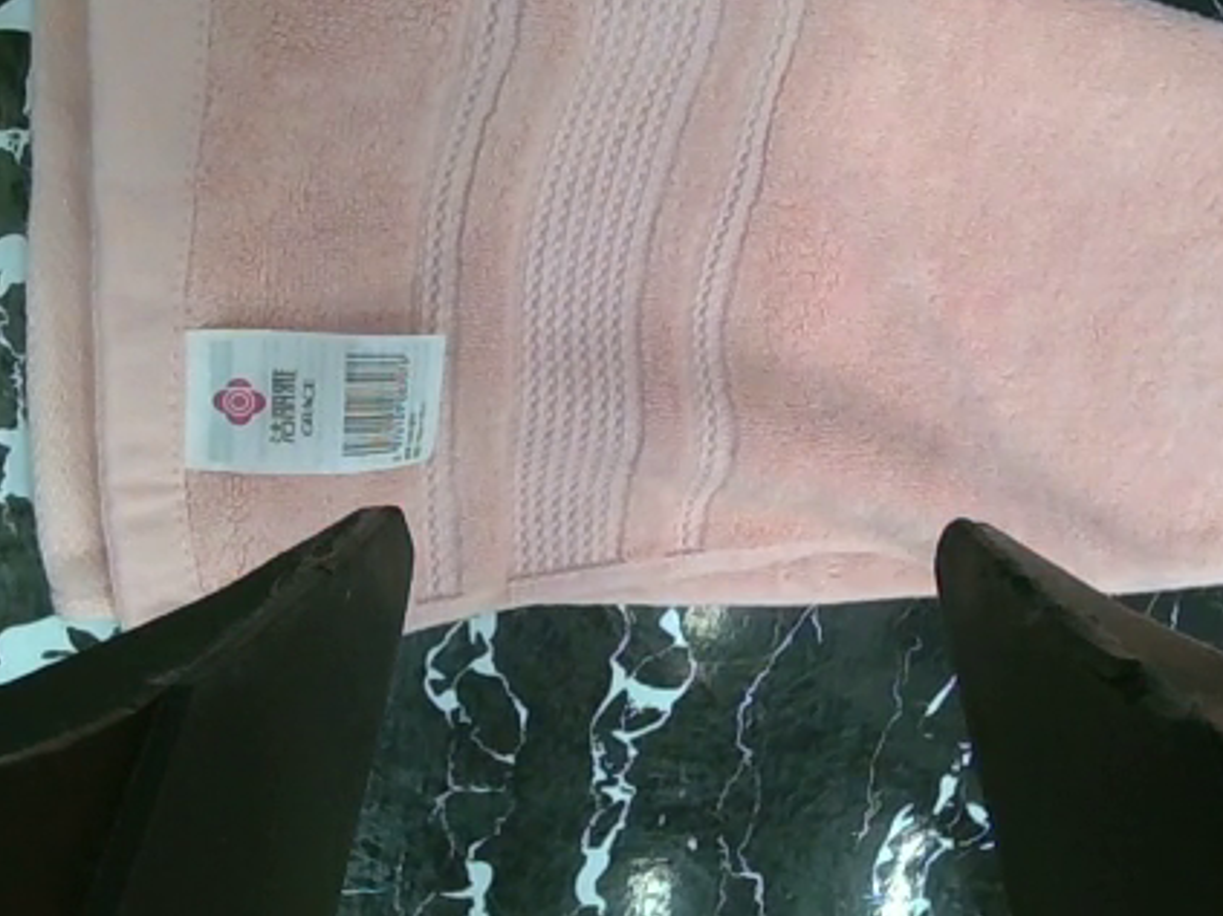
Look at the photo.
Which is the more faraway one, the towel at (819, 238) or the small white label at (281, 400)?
the towel
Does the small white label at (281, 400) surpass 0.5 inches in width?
yes
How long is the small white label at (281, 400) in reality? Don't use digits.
two inches
